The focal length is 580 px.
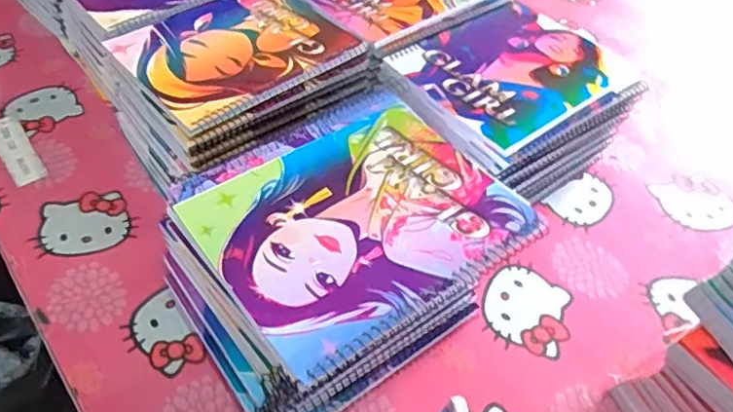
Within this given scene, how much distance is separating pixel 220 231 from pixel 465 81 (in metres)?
0.278

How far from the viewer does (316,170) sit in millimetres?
403

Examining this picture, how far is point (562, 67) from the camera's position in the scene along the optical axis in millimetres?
560

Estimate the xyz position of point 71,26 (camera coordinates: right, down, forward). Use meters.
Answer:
(-0.335, -0.204, 0.625)

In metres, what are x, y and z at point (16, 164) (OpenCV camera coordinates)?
(-0.353, -0.042, 0.552)

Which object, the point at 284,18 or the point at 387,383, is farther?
the point at 284,18

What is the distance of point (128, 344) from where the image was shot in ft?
1.469

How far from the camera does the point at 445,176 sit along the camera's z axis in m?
0.417

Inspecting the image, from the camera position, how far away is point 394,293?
346mm

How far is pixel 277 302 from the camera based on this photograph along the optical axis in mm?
335

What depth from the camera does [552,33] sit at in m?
0.601

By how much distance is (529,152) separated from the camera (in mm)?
496

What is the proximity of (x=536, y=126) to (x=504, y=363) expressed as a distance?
198mm

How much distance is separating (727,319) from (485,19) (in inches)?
14.08

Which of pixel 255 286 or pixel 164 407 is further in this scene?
pixel 164 407

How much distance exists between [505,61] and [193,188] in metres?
0.325

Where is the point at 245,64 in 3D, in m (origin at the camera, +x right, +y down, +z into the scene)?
(-0.110, -0.128, 0.514)

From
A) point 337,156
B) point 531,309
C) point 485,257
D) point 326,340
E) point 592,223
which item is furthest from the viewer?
point 592,223

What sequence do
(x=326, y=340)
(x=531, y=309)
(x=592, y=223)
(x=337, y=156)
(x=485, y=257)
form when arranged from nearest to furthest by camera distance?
(x=326, y=340) < (x=485, y=257) < (x=337, y=156) < (x=531, y=309) < (x=592, y=223)

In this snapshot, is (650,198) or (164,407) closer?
(164,407)

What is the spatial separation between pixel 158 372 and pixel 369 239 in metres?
0.206

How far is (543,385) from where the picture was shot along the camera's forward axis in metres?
0.478

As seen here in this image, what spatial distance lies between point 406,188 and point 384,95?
0.340ft
